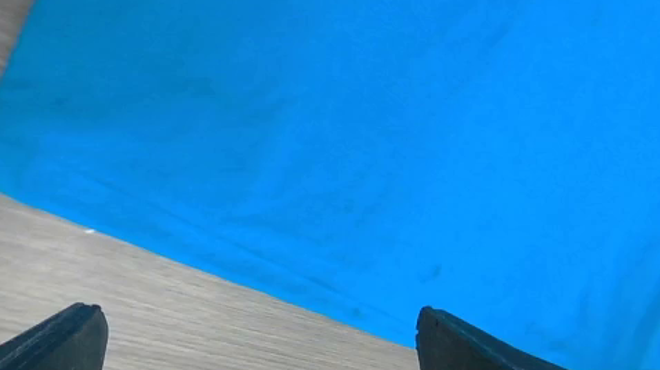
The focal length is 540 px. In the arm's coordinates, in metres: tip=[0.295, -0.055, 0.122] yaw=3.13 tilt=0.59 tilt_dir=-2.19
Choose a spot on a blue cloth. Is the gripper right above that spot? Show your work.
Blue cloth: at (367, 119)
Where the gripper would land: (173, 202)
Gap right in the picture ≈ 0.097 m
Gap up in the picture ≈ 0.032 m
Picture right, in the arm's axes = (cos(yaw), sin(yaw)) = (cos(3.13), sin(3.13)) = (-1.000, 0.012)
Picture up, in the arm's axes = (-sin(yaw), cos(yaw)) = (-0.012, -1.000)
Move = gap right × picture right + gap up × picture up = 0.097 × (-1.000, 0.012) + 0.032 × (-0.012, -1.000) = (-0.097, -0.031) m
New position = tip + move = (0.295, -0.055) + (-0.097, -0.031) = (0.198, -0.086) m
Length of the move = √((-0.097)² + (-0.031)²) = 0.102 m
Lined up (within 0.02 m)? 0.102 ≥ 0.02, so no
